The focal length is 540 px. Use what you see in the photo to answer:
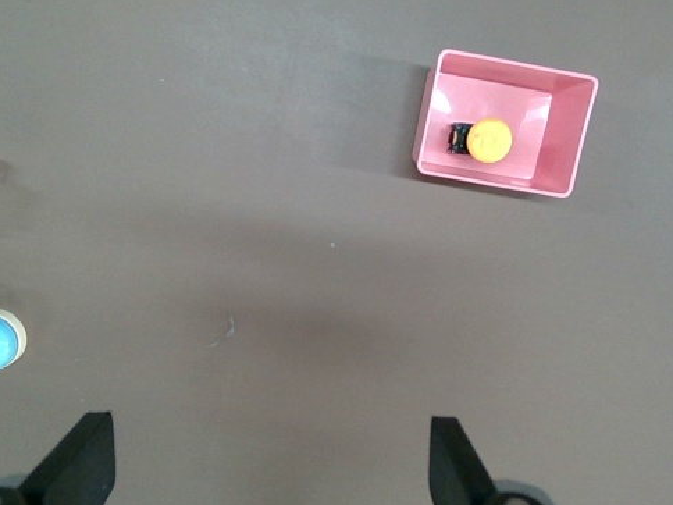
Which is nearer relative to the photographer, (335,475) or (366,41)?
(366,41)

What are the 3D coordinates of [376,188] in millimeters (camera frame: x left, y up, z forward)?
(-40, 66, 556)

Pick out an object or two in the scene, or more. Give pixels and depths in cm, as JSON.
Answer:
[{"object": "pink box", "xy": [561, 142], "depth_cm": 52.2}]

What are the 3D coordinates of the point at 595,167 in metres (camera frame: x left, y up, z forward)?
(-0.269, 0.089, 0.567)

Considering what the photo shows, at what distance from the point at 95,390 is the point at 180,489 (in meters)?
0.15

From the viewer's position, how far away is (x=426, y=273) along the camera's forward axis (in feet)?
1.90

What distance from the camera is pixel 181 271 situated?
22.10 inches

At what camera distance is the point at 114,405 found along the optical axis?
23.19 inches

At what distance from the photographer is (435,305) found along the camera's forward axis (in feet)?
1.93

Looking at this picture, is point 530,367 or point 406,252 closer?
point 406,252

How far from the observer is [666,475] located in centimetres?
64.9

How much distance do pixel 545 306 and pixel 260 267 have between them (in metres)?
0.31

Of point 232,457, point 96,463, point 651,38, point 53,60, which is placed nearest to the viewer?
point 96,463

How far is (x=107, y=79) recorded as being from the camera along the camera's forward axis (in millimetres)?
515

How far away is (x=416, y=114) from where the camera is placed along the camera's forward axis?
54.3 cm

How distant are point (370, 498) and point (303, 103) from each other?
0.45 metres

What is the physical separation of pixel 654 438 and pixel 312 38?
0.59 m

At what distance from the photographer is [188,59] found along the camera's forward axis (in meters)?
0.52
